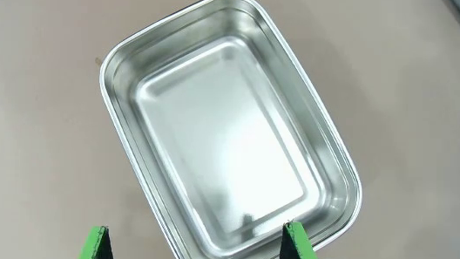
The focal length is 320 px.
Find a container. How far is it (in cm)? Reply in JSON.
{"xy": [236, 152], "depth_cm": 24.4}
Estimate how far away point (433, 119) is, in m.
0.220
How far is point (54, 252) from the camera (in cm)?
25.8
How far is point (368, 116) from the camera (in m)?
0.231
